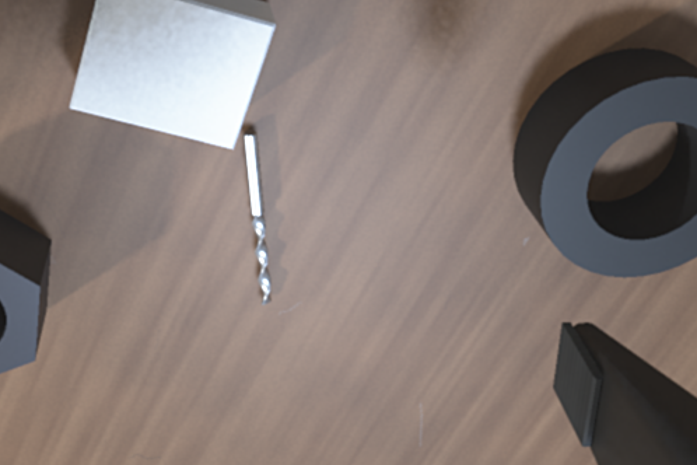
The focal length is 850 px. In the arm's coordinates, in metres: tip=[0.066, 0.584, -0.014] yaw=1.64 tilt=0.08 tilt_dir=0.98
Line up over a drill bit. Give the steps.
Drill bit: pixel (256, 209)
Spot straight below the gripper: (238, 185)
Offset right in the image ≈ 0.004 m
Offset up in the image ≈ -0.005 m
Image right, in the arm's axes = (cos(yaw), sin(yaw)) = (cos(1.64), sin(1.64)) = (-0.069, 0.998)
Image up, in the arm's axes = (-sin(yaw), cos(yaw)) = (-0.998, -0.069)
Move = offset right × image right + offset up × image up = 0.004 × (-0.069, 0.998) + (-0.005) × (-0.998, -0.069) = (0.005, 0.004) m
New position = tip + move = (0.066, 0.584) + (0.005, 0.004) = (0.071, 0.588) m
Distance to move = √(0.005² + 0.004²) = 0.006 m
Lined up before the move (within 0.02 m)? 0.006 < 0.02, so yes
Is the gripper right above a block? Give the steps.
Block: pixel (172, 53)
Spot straight below the gripper: (238, 185)
Offset right in the image ≈ -0.014 m
Offset up in the image ≈ 0.042 m
Image right, in the arm's axes = (cos(yaw), sin(yaw)) = (cos(1.64), sin(1.64)) = (-0.069, 0.998)
Image up, in the arm's axes = (-sin(yaw), cos(yaw)) = (-0.998, -0.069)
Move = offset right × image right + offset up × image up = -0.014 × (-0.069, 0.998) + 0.042 × (-0.998, -0.069) = (-0.041, -0.017) m
New position = tip + move = (0.066, 0.584) + (-0.041, -0.017) = (0.025, 0.567) m
Distance to move = √((-0.041)² + (-0.017)²) = 0.044 m
Lined up (within 0.02 m)? 0.044 ≥ 0.02, so no
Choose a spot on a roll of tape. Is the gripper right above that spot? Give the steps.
Roll of tape: pixel (582, 135)
Spot straight below the gripper: (238, 185)
Offset right in the image ≈ 0.078 m
Offset up in the image ≈ 0.019 m
Image right, in the arm's axes = (cos(yaw), sin(yaw)) = (cos(1.64), sin(1.64)) = (-0.069, 0.998)
Image up, in the arm's axes = (-sin(yaw), cos(yaw)) = (-0.998, -0.069)
Move = offset right × image right + offset up × image up = 0.078 × (-0.069, 0.998) + 0.019 × (-0.998, -0.069) = (-0.024, 0.077) m
New position = tip + move = (0.066, 0.584) + (-0.024, 0.077) = (0.042, 0.661) m
Distance to move = √((-0.024)² + 0.077²) = 0.081 m
Lined up (within 0.02 m)? 0.081 ≥ 0.02, so no
